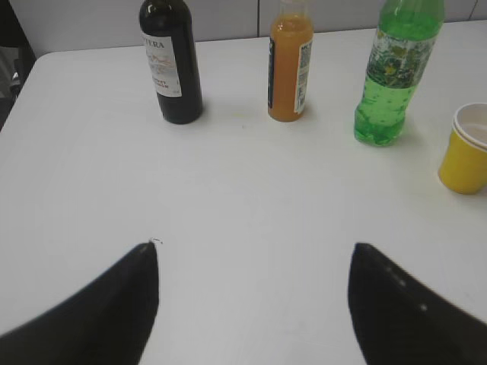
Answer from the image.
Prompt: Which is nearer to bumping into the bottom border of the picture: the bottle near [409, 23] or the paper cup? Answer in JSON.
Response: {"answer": "the paper cup"}

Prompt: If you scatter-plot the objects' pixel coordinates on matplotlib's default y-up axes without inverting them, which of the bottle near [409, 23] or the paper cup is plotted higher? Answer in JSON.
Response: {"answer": "the paper cup"}

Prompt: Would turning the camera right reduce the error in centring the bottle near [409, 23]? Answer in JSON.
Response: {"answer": "yes"}

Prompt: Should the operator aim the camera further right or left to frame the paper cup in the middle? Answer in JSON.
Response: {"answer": "right"}

